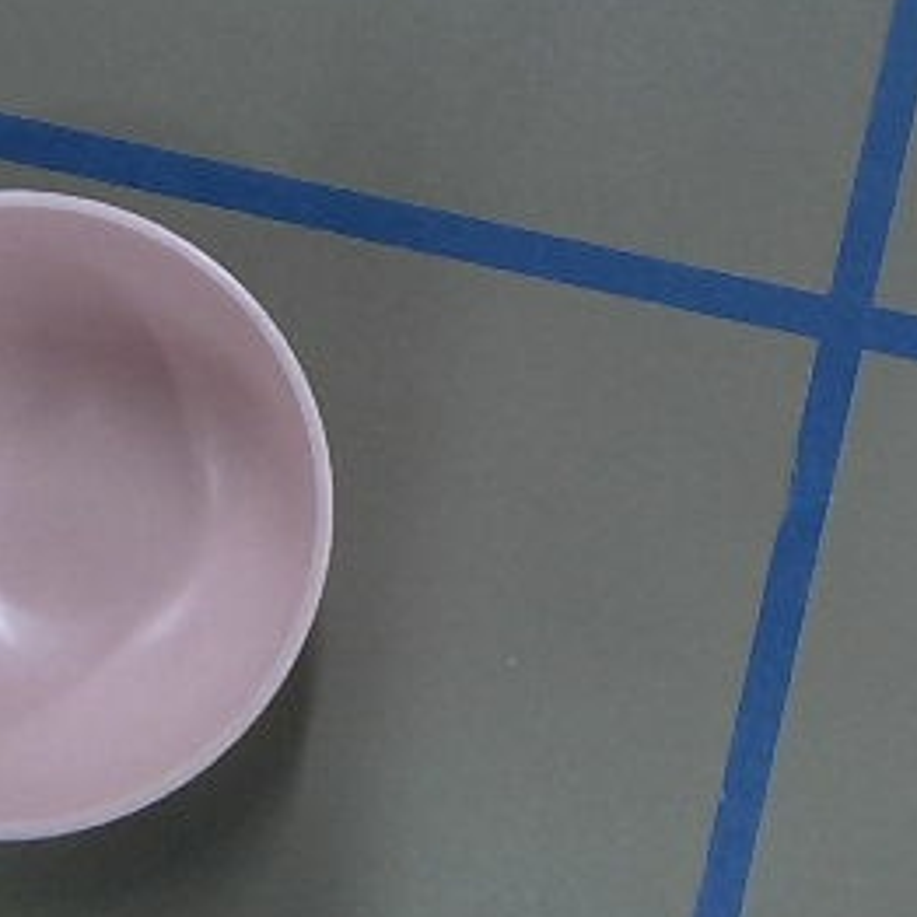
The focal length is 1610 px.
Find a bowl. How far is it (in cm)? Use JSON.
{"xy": [5, 498], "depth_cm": 36.2}
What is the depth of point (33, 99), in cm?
36.9
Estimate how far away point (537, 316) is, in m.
0.37
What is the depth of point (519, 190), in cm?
37.1
